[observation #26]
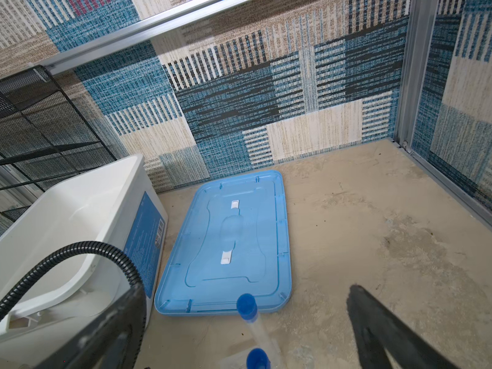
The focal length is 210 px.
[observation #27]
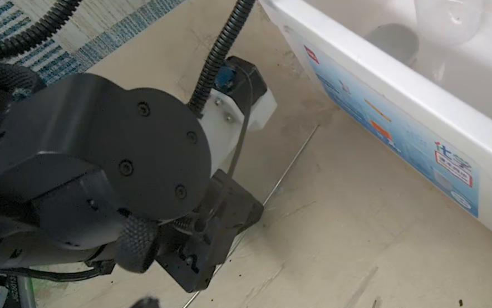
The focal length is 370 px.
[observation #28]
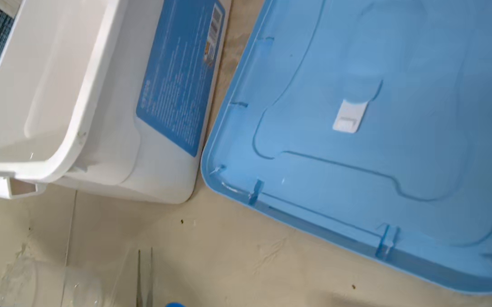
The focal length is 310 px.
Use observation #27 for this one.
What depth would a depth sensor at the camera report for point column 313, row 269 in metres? Approximately 0.330 metres
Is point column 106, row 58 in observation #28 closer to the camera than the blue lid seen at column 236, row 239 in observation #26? Yes
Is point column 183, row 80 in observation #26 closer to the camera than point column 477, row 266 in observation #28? No
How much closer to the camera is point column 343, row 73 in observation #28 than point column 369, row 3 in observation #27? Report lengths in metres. 0.088 metres
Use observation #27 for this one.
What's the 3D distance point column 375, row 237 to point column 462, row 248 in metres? Approximately 0.072 metres
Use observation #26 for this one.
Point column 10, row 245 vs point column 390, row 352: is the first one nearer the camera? No
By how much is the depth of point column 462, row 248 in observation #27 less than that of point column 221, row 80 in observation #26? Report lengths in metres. 0.242 metres
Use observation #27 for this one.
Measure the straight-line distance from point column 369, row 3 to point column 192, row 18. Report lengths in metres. Approximately 0.281 metres
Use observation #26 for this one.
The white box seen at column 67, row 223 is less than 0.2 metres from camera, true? No
